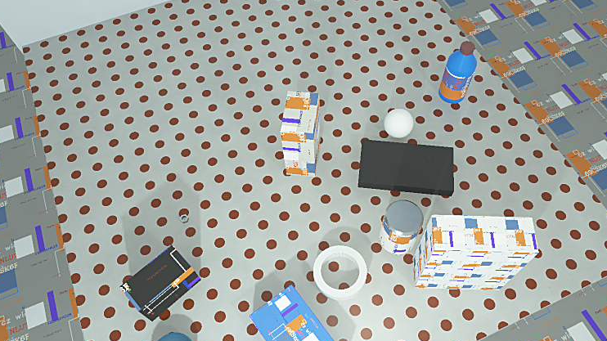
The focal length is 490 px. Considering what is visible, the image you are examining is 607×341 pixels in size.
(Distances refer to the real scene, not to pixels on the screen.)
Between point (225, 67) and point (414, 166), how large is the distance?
54.5 centimetres

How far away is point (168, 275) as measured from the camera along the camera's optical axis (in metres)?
0.92

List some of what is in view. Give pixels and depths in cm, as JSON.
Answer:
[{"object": "can", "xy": [401, 226], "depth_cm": 91.4}, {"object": "box", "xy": [160, 283], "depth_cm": 91.2}]

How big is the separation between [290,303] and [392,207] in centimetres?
26.4

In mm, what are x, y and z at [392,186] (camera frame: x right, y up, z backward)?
(191, -33, -1056)

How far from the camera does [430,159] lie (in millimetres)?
1081

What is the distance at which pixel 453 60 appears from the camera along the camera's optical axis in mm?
1092

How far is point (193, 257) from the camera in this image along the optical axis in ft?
3.34

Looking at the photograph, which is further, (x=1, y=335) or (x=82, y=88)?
(x=1, y=335)

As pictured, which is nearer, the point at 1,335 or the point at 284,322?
the point at 284,322

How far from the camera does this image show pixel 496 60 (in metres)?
2.25

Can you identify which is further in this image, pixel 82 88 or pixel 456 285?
pixel 82 88

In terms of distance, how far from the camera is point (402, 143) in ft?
3.62

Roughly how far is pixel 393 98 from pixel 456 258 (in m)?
0.50

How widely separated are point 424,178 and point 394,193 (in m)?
0.07

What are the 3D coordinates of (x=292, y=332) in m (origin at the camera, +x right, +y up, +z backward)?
(-0.020, -0.295, -0.896)

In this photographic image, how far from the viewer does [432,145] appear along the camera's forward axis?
3.600 feet

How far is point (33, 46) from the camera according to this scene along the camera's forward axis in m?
1.33
